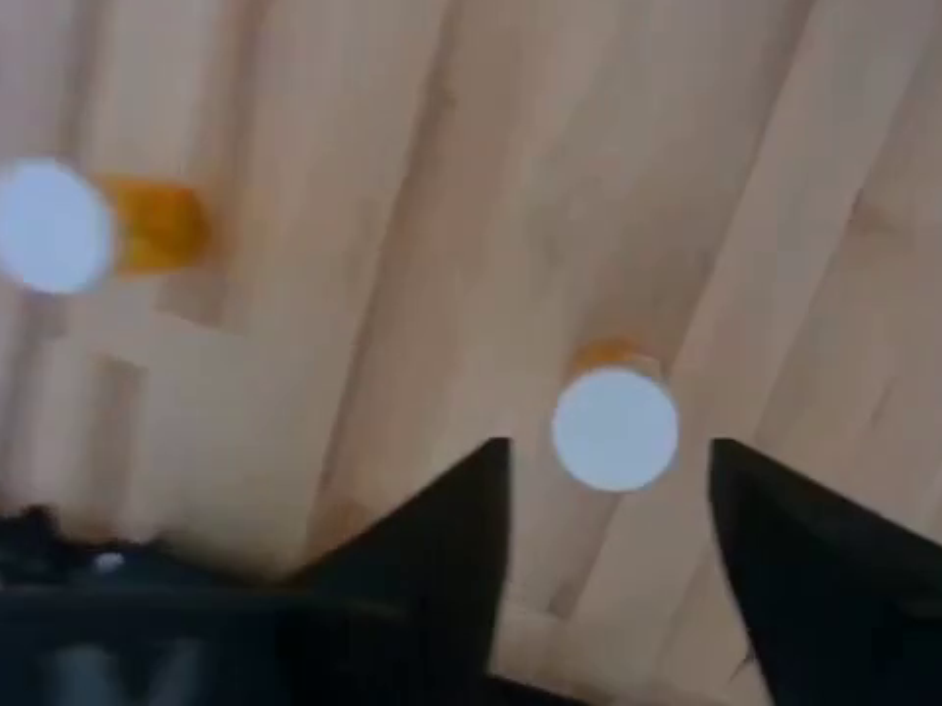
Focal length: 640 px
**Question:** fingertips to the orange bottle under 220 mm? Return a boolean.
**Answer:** true

